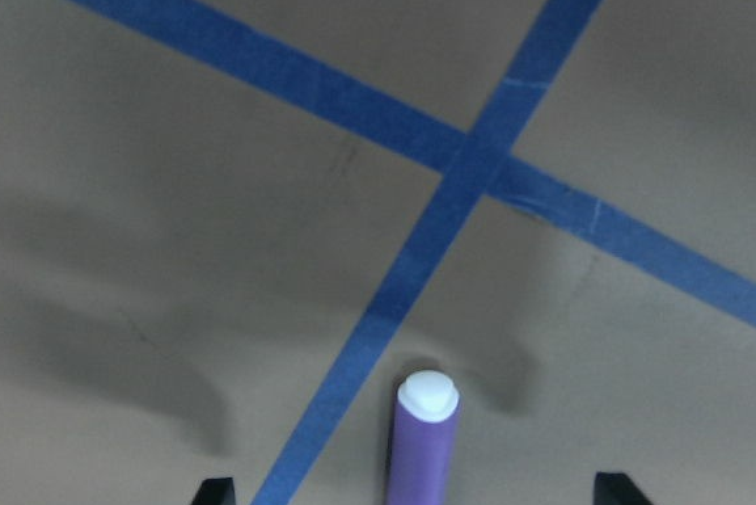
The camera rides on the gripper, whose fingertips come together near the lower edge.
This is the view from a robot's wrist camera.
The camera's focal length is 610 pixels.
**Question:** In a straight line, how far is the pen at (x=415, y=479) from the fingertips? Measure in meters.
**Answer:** roughly 0.003 m

